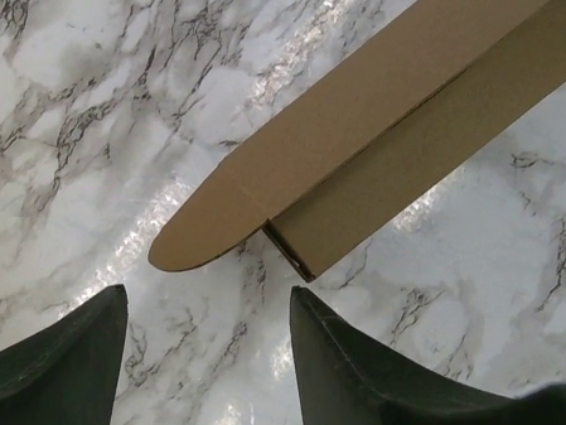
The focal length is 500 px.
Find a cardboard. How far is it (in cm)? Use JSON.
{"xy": [536, 3], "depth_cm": 12.2}
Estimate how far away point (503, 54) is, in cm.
16.0
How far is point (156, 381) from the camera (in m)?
0.269
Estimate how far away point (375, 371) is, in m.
0.083
